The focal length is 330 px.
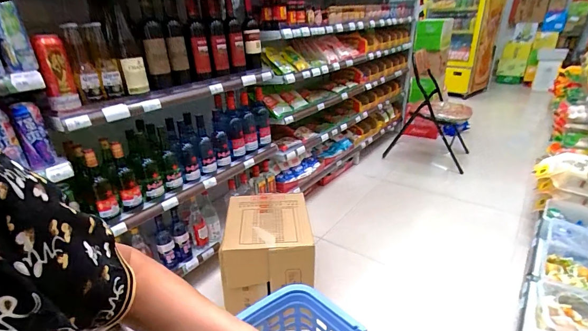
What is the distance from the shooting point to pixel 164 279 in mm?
395

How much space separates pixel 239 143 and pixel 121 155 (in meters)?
0.541

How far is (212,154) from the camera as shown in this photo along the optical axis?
1.382 metres

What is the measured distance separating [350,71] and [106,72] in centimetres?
204.8

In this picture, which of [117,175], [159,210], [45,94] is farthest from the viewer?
[159,210]

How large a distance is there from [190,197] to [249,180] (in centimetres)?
39.8

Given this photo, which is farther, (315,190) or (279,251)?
(315,190)

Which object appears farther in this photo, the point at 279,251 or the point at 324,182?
the point at 324,182

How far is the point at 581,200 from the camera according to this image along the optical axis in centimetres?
160.7

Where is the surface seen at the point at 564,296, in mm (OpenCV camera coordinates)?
(899, 437, 1123)

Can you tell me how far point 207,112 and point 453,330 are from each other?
5.170 feet

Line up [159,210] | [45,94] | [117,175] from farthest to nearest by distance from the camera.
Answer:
[159,210], [117,175], [45,94]

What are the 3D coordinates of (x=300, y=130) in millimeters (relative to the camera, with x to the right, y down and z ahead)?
(41, -222, 2085)

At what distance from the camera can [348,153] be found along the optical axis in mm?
2662

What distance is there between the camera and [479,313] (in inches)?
64.60

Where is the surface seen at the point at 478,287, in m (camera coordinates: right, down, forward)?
(0.943, 0.628, 1.717)

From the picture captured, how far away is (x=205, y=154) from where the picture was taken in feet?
4.445

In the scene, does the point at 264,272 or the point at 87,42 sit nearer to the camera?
the point at 87,42

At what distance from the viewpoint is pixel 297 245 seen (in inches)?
43.24

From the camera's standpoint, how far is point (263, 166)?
171.5 cm

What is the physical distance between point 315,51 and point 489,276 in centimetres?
160.1

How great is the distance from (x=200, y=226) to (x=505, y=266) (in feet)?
4.989

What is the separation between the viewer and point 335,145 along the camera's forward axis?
101.52 inches
